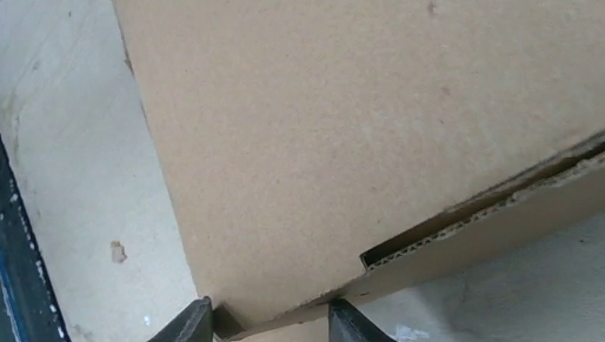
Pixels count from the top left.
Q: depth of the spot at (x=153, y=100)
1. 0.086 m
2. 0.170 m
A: 2.
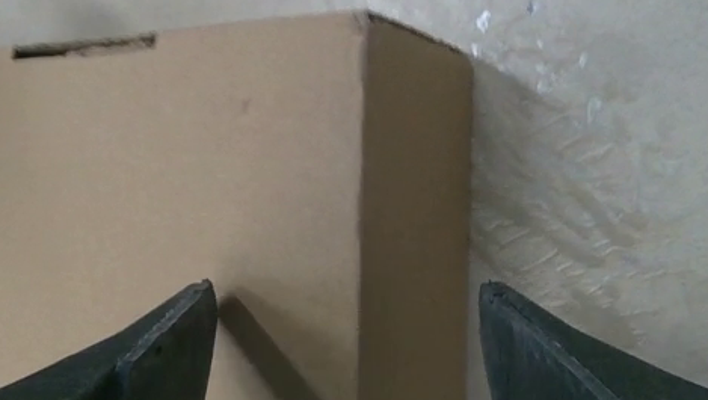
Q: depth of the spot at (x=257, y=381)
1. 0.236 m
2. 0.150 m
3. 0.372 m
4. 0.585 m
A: 2.
